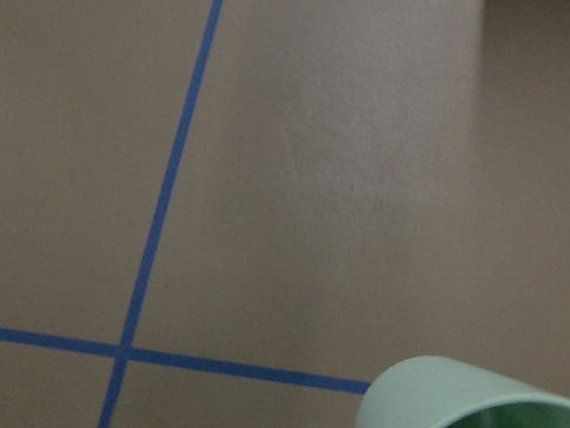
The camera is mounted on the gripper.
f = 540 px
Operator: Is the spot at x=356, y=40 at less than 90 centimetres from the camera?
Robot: Yes.
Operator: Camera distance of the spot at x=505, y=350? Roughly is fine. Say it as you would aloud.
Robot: Forty-two centimetres.
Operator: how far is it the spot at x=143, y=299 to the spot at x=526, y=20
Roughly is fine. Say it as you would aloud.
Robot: Forty-four centimetres.
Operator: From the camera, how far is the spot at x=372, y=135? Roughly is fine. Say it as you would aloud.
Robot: Forty-nine centimetres.
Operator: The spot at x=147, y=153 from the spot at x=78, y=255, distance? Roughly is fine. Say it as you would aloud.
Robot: Eleven centimetres.
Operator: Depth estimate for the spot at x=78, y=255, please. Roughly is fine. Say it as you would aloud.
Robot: Forty-seven centimetres.
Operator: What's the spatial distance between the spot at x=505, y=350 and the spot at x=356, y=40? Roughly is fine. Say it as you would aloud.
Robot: Thirty-one centimetres.
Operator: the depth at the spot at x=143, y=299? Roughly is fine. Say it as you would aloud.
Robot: Forty-five centimetres.
